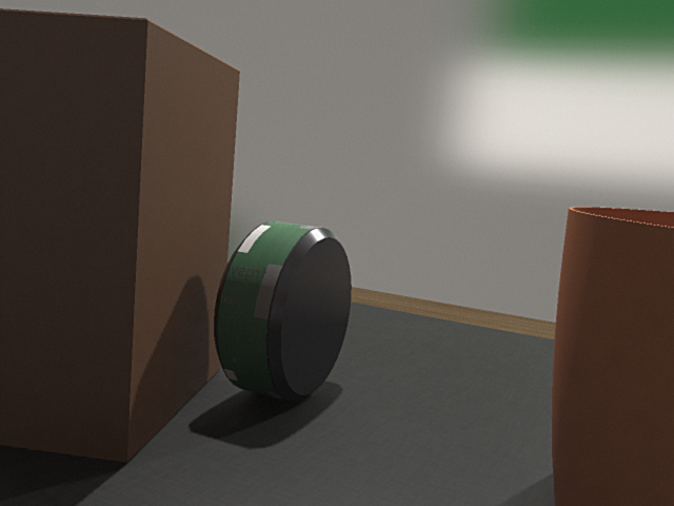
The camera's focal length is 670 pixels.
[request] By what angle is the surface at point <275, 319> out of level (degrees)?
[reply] 84
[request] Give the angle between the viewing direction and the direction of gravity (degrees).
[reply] 82
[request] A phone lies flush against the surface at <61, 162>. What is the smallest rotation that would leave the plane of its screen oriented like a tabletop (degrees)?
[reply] 90
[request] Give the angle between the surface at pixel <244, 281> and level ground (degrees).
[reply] 64
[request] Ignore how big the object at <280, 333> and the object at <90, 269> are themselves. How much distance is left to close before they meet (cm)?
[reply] 1.0
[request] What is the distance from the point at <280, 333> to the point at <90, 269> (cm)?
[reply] 8.7
